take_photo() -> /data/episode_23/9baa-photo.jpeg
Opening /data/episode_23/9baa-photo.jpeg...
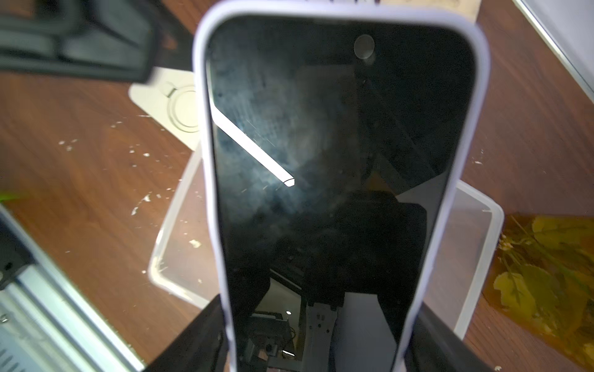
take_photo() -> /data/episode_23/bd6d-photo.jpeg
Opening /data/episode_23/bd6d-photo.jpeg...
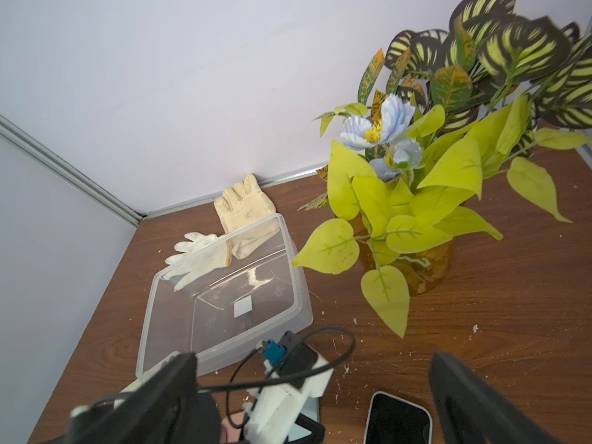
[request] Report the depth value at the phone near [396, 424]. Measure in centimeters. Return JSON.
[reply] {"answer_cm": 31.5}
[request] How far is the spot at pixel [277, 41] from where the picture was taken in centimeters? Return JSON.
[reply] {"answer_cm": 43.6}
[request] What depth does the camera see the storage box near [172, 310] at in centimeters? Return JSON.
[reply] {"answer_cm": 52.3}
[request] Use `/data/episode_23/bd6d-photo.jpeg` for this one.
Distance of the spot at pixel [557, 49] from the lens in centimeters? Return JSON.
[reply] {"answer_cm": 19.5}
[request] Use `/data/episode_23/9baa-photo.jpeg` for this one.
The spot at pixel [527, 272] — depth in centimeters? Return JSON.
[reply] {"answer_cm": 25.9}
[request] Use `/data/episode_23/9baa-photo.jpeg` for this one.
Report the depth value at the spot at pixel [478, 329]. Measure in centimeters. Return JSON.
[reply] {"answer_cm": 29.9}
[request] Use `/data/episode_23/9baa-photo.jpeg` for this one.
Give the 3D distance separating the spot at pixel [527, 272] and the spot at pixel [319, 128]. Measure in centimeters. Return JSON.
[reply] {"answer_cm": 36.0}
